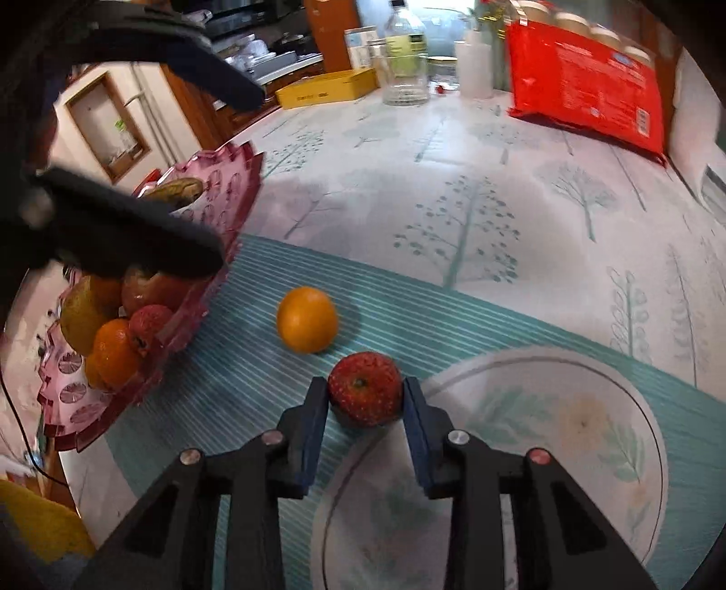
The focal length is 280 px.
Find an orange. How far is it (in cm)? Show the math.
Pixel: (306, 312)
Opposite edges: (307, 286), (307, 353)
Size in the image = 353 − 286 = 67 px
Physical size ≈ 3.4 cm
Distance from the camera = focal length × physical size / size in the image = 280 × 3.4 / 67 = 14.2 cm
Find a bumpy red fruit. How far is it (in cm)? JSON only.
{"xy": [364, 381], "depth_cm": 10.8}
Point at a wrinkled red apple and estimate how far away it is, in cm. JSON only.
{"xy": [144, 324], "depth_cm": 11.2}
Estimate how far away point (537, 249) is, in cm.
15.8
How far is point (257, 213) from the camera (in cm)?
23.6
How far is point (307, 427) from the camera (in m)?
0.09
